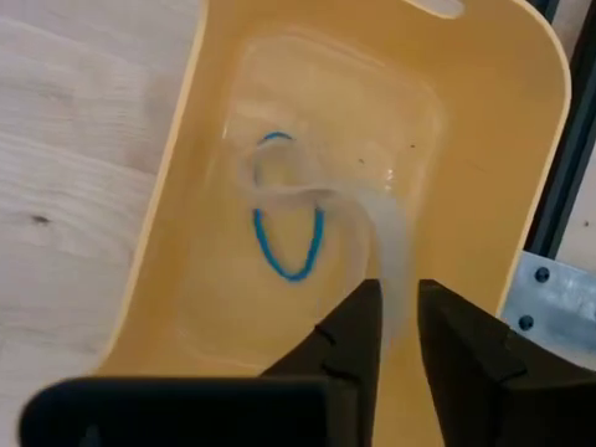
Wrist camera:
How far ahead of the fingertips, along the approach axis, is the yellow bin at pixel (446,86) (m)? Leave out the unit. 0.121
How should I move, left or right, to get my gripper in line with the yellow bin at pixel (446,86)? right
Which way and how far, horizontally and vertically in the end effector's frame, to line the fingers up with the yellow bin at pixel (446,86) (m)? right 0.034, up 0.050
